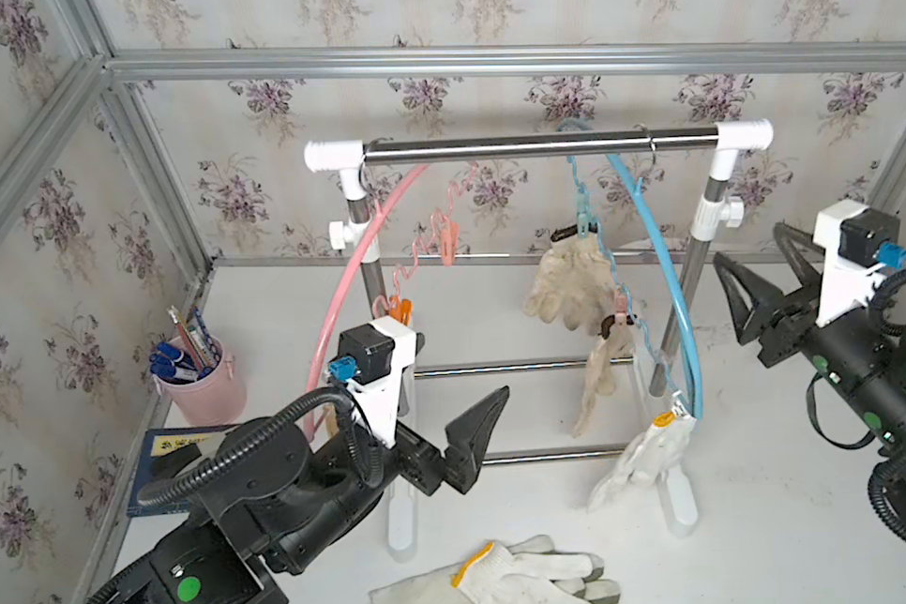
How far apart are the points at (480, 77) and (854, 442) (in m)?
0.735
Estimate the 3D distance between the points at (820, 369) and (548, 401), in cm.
56.2
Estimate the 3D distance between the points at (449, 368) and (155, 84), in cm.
60.4
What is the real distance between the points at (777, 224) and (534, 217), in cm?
65.0
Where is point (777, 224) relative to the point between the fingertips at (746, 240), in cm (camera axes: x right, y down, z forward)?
2.8, -1.4, 0.0
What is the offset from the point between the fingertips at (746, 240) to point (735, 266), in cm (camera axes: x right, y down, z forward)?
-2.1, 2.6, -3.5
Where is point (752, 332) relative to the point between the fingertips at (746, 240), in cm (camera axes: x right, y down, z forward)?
-1.0, 8.1, -4.5
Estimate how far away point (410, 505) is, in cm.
89.1
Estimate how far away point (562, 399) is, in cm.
107.2
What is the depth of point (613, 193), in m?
1.203
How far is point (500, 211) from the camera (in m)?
1.213
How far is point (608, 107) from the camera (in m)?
1.070
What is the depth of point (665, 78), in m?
1.039
